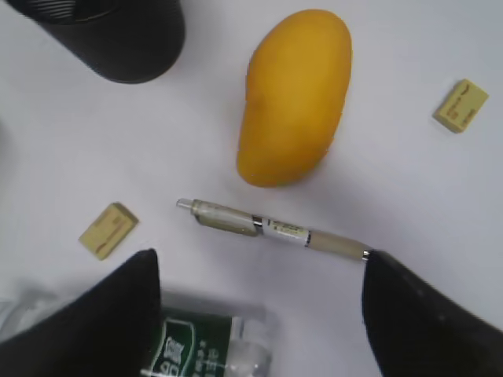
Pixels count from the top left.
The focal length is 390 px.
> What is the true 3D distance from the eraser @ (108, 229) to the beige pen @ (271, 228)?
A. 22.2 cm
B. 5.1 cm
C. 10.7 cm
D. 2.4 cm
C.
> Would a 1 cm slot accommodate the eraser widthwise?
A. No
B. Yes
A.
